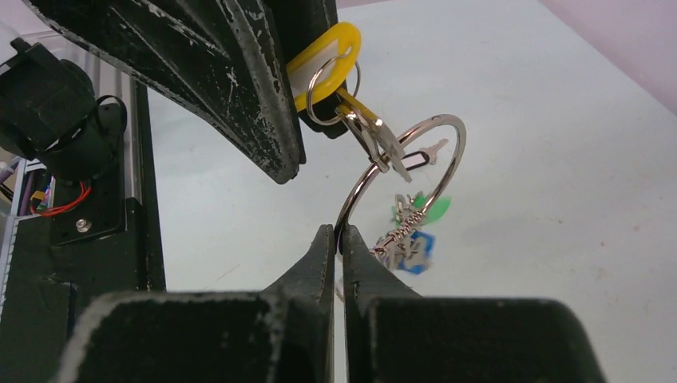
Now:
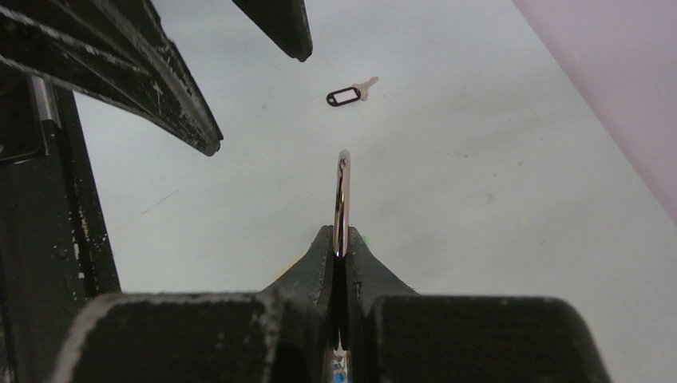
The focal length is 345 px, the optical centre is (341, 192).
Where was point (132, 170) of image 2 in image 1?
[197, 244]
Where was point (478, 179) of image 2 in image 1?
[580, 249]
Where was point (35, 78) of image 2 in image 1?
[127, 161]
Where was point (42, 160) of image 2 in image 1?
[121, 236]
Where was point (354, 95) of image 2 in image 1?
[421, 159]
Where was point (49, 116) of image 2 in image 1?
[133, 195]
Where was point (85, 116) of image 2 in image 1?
[162, 193]
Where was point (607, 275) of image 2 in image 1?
out of view
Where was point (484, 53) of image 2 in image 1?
[567, 105]
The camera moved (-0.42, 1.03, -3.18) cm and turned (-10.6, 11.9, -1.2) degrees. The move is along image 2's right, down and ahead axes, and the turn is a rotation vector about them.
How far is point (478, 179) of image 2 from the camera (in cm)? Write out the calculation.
In image 1: (580, 249)
Lens distortion: small
With the camera's turn undone = (580, 249) rotated by (10.6, -11.9, 1.2) degrees = (483, 186)
Shift in y = 186 − 179 = 7 px, too small to triangulate
Depth ≈ 45.6 cm
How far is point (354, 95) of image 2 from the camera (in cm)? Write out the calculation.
In image 1: (421, 159)
Lens distortion: small
With the camera's turn undone = (421, 159) rotated by (10.6, -11.9, 1.2) degrees = (351, 95)
Shift in x = 351 − 354 = -3 px, too small to triangulate
Depth ≈ 45.9 cm
